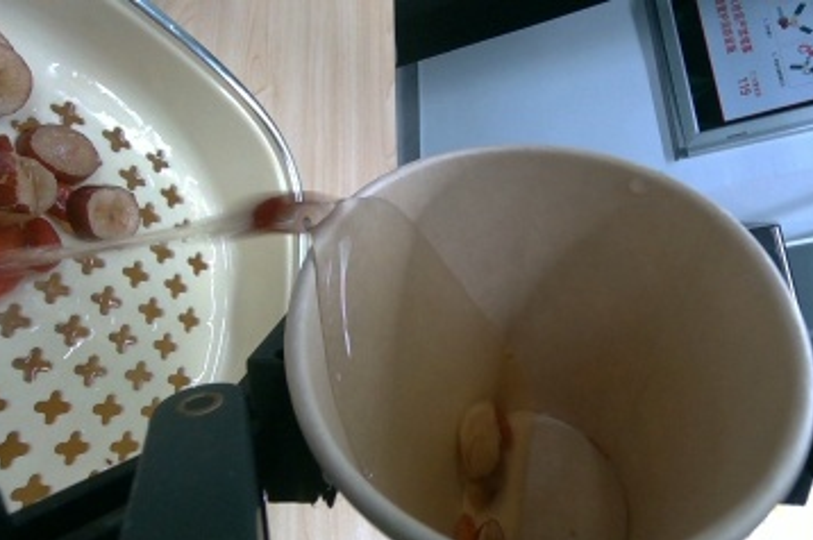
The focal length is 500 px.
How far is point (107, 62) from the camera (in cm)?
13.4
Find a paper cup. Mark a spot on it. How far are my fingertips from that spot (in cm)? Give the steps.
Where the fingertips would meet: pixel (512, 300), depth ≈ 11.2 cm
Paper cup: pixel (559, 352), depth ≈ 13.0 cm
Forward = object depth − fingertip depth = 13.0 − 11.2 = 1.8 cm
Right of the fingertips ≈ 1.4 cm
Down from the fingertips ≈ 1.5 cm
Straight-line distance = √(forward² + right² + down²) = √(1.8² + 1.4² + 1.5²) = 2.7 cm
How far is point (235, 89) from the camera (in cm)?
15.2
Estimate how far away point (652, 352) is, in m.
0.102
